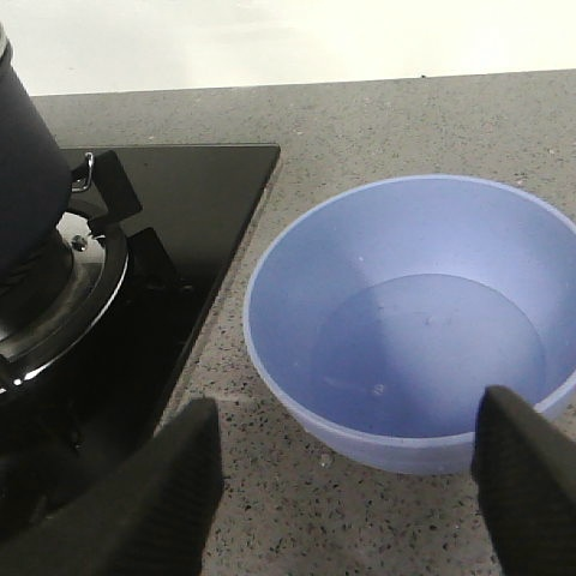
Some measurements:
(1) The bowl at pixel (426,318) on the left side of the tool? Reply YES or NO.
Solution: NO
(2) How far must the end effector move forward until its tips are level with the bowl at pixel (426,318)?
Solution: 7.1 inches
